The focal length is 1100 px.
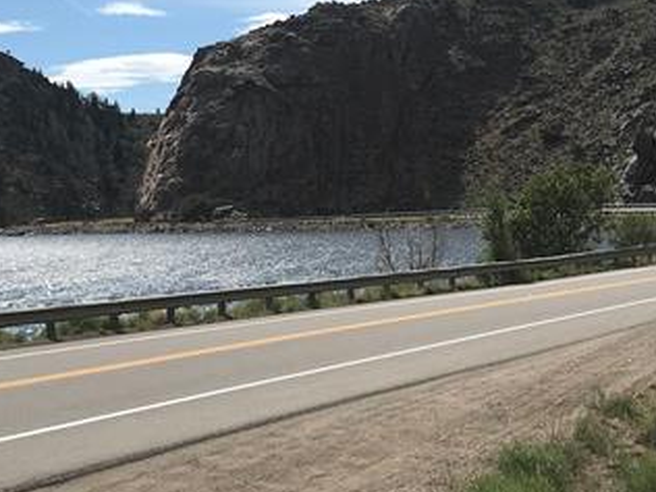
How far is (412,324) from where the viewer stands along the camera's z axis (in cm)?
2127

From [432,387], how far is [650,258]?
102 ft

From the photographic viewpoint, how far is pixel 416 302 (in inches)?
1069

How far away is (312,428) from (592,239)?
45965 millimetres

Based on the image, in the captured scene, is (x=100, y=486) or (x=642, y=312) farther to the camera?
(x=642, y=312)

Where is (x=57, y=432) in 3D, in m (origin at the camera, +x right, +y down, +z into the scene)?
(-2.70, 1.86, 10.94)

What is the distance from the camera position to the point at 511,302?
85.2 ft

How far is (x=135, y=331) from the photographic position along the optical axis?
72.1ft

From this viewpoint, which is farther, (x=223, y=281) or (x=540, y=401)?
(x=223, y=281)

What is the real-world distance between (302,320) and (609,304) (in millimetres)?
7109

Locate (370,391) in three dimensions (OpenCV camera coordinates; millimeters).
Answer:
(516, 1782, 13581)

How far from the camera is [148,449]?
10.3m

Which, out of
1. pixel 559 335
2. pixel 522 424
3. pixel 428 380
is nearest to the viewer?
pixel 522 424

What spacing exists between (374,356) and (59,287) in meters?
57.3

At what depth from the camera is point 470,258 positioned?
73.8 meters

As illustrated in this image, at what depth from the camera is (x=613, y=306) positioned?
2432cm

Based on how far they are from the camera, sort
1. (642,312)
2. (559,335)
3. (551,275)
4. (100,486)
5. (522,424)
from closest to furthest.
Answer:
(100,486)
(522,424)
(559,335)
(642,312)
(551,275)

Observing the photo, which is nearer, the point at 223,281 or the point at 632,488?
the point at 632,488

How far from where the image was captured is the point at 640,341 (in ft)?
58.7

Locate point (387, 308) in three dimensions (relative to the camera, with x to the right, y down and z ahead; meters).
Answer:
(1.35, 1.43, 25.40)

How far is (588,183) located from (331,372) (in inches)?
1418

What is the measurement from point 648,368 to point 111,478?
8758 mm

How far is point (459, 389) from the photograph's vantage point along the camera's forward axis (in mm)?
13746
